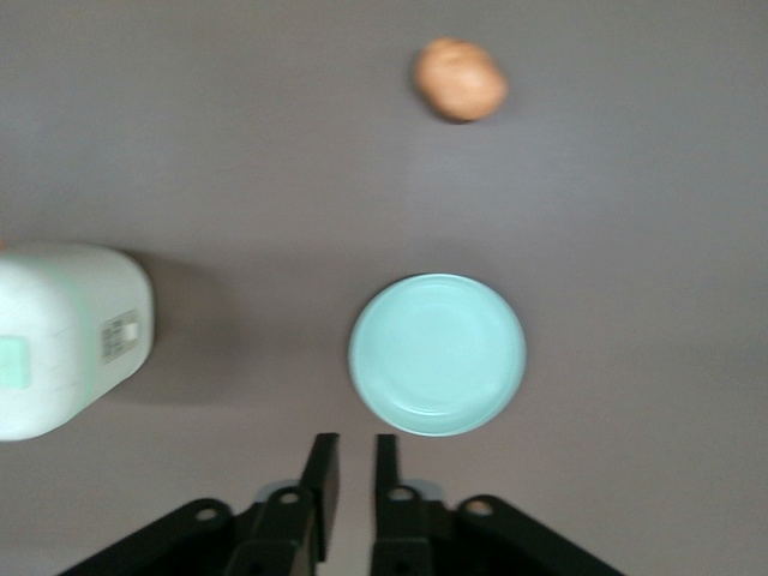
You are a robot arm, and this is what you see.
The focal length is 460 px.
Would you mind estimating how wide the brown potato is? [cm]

7.6 centimetres

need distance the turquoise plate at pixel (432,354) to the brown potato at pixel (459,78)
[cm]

30.8 centimetres

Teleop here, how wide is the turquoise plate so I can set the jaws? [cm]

20.6 centimetres

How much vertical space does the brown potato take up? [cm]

4.9 centimetres

